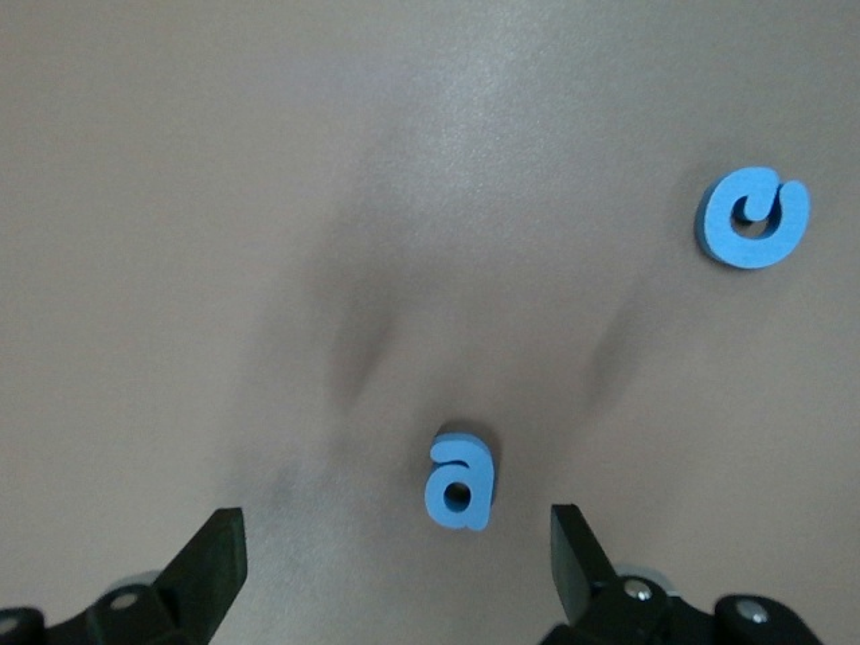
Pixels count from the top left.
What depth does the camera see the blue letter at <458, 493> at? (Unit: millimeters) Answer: 193 millimetres, roughly.
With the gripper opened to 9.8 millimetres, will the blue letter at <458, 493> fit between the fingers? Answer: No
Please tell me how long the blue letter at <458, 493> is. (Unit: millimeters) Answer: 35 millimetres.
